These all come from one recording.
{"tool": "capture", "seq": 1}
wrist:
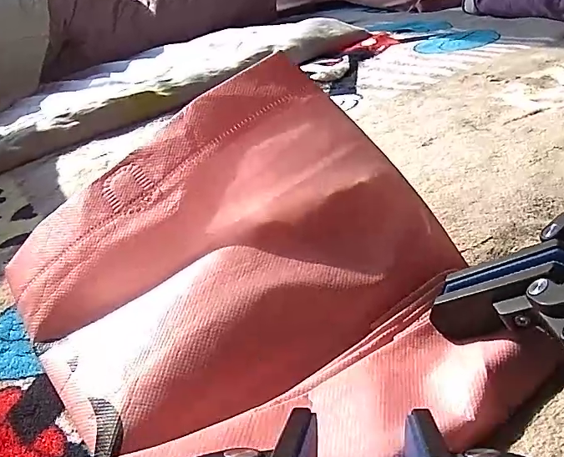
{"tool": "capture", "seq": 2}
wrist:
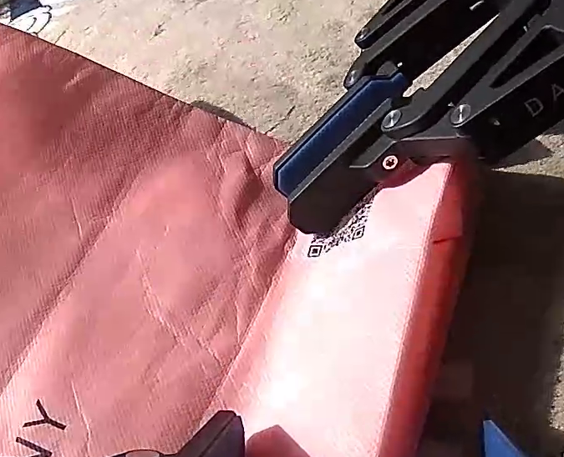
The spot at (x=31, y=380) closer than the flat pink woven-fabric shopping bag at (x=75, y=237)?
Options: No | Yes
Yes

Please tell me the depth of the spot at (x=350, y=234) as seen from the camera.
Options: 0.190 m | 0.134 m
0.190 m

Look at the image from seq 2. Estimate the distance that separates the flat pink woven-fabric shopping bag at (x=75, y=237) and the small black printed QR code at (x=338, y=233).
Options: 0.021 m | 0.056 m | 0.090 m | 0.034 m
0.090 m

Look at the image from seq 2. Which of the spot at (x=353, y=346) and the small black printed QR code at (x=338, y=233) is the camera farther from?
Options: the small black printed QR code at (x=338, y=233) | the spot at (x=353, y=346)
the small black printed QR code at (x=338, y=233)

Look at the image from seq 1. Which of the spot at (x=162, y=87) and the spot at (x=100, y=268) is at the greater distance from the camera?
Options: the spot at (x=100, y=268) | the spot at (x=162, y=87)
the spot at (x=162, y=87)

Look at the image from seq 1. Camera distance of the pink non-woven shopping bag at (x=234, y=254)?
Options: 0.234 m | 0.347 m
0.234 m

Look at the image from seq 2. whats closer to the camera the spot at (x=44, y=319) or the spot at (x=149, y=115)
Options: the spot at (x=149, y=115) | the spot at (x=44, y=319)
the spot at (x=44, y=319)

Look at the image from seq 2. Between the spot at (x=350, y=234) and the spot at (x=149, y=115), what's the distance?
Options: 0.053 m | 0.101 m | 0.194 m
0.101 m

